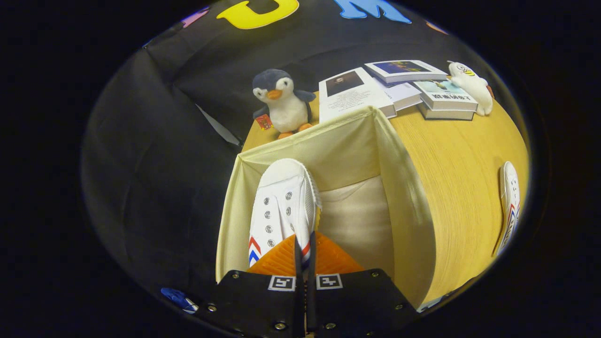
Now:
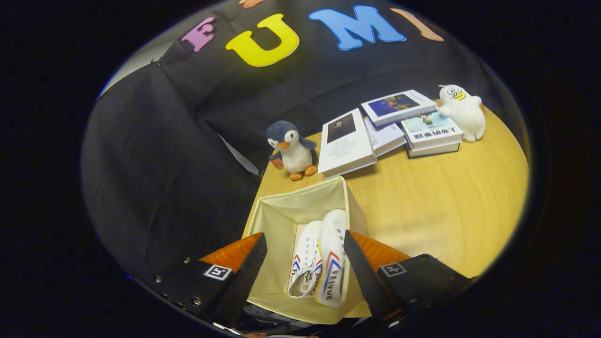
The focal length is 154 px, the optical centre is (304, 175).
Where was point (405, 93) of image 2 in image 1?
[412, 61]
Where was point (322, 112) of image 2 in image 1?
[315, 73]
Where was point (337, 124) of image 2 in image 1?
[337, 80]
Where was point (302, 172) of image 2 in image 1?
[295, 131]
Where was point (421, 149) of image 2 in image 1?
[440, 110]
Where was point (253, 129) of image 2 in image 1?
[235, 92]
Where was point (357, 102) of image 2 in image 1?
[354, 65]
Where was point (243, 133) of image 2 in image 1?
[222, 99]
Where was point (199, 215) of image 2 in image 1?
[176, 197]
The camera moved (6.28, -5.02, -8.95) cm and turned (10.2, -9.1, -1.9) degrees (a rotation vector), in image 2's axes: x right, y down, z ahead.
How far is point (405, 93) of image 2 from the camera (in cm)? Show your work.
In image 1: (412, 61)
Lens distortion: too large to triangulate
Depth ~ 36.3 cm
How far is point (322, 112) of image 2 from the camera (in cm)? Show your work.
In image 1: (315, 73)
Lens distortion: too large to triangulate
Depth ~ 65.5 cm
